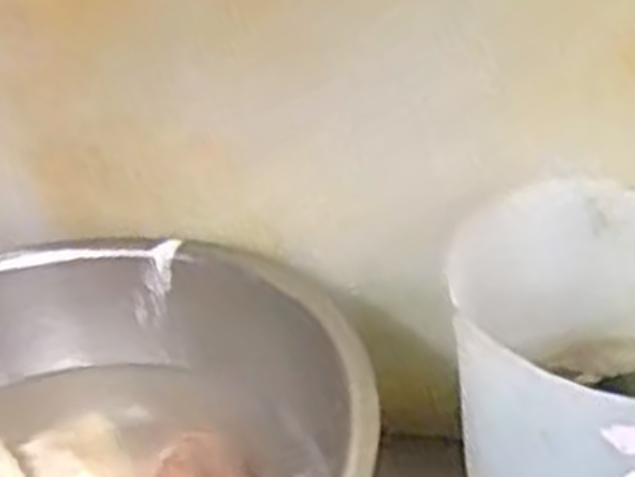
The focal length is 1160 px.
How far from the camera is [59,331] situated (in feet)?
2.135

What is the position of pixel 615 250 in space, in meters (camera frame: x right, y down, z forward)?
(0.139, 0.006, 0.533)

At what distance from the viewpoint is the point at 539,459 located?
1.461 feet

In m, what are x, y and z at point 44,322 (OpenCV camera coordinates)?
(-0.149, 0.046, 0.651)

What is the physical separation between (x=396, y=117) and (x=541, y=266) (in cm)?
9.9

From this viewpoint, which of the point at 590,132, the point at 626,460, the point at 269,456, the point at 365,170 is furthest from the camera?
the point at 269,456

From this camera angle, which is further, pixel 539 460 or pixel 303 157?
pixel 303 157

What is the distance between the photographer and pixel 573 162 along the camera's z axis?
518 millimetres

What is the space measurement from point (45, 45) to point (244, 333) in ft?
0.621

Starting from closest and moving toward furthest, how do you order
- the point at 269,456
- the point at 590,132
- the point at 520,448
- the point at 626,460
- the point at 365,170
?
the point at 626,460 < the point at 520,448 < the point at 590,132 < the point at 365,170 < the point at 269,456

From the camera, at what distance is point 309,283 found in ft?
2.015

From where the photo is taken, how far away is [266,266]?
61.3 centimetres

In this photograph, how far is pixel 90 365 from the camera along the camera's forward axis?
654mm

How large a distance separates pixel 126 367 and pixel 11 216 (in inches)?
5.02

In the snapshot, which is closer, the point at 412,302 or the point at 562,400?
the point at 562,400

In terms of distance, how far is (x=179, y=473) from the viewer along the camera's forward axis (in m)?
0.558

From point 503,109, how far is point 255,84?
0.440ft

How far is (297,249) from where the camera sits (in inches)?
24.01

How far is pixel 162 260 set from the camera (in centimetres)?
62.9

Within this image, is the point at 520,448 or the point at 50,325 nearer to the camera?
the point at 520,448

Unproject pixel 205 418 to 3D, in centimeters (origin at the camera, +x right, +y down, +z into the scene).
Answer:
(-6.1, 9.9, 64.2)

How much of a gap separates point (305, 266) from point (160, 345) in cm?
9.5

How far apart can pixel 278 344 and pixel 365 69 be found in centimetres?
16.5
